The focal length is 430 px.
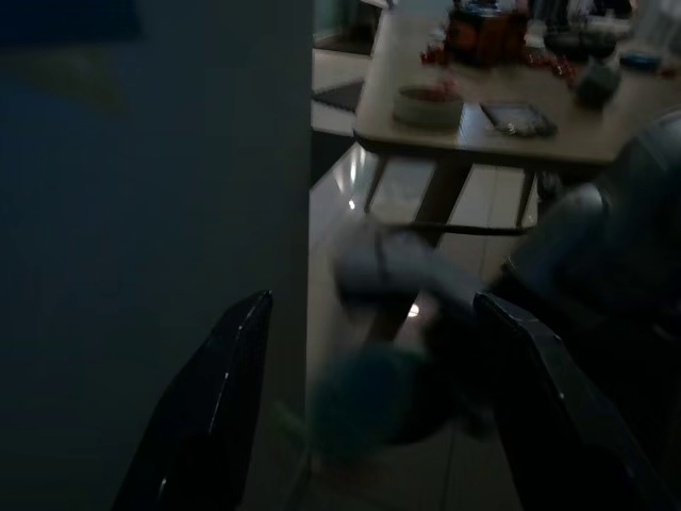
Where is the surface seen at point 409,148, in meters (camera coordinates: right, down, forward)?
(0.078, -0.122, 0.480)

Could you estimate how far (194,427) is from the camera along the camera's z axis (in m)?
0.07

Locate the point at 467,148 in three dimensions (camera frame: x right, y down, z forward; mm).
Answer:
(145, -123, 481)

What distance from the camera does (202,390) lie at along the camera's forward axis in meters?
0.07

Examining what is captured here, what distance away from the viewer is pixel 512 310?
0.10 metres

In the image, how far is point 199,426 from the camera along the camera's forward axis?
66 mm

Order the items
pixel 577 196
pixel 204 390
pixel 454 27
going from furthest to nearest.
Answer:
1. pixel 454 27
2. pixel 577 196
3. pixel 204 390

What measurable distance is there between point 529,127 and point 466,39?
1.111ft

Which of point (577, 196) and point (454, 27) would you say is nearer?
point (577, 196)

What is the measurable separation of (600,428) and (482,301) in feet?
0.14

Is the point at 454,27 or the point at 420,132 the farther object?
the point at 454,27

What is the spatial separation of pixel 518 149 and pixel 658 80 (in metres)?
0.60

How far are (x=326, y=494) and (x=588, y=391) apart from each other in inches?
34.96

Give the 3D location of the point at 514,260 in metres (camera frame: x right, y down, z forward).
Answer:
(0.104, 0.003, 0.252)

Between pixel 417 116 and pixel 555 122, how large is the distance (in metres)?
0.21

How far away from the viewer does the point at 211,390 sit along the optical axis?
0.07 metres

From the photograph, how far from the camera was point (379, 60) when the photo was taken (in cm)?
77.9

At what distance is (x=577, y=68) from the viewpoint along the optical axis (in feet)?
2.70

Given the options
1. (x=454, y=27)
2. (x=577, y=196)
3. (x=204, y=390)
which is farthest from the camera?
(x=454, y=27)

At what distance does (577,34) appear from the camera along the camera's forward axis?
88.3 centimetres

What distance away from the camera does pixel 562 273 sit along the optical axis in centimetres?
23.5

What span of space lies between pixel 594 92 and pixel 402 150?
389 mm

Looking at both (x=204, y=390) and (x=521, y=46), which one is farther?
(x=521, y=46)
